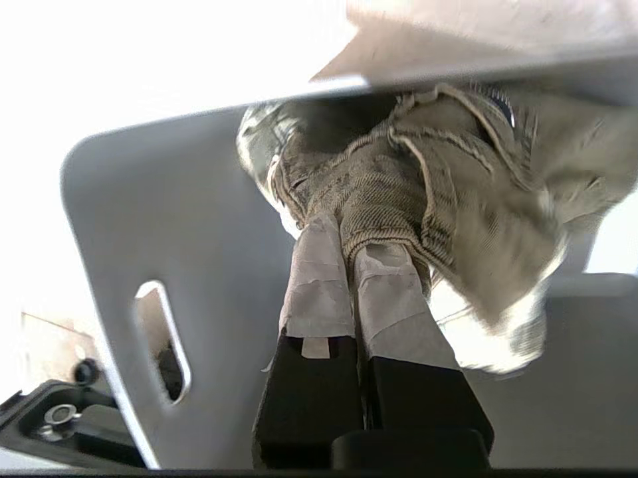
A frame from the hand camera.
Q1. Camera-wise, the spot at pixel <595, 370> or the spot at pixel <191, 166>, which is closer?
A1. Closer: the spot at pixel <191, 166>

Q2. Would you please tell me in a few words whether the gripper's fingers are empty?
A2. No, they're holding fabric.

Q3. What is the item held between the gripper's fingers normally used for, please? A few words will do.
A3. Being worn as clothing

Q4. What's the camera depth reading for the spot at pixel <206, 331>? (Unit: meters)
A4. Depth: 0.294 m.

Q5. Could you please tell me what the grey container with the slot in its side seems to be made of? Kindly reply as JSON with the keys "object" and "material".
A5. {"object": "grey container", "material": "plastic"}

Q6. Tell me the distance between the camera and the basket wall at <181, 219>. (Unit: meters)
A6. That's 0.258 m.

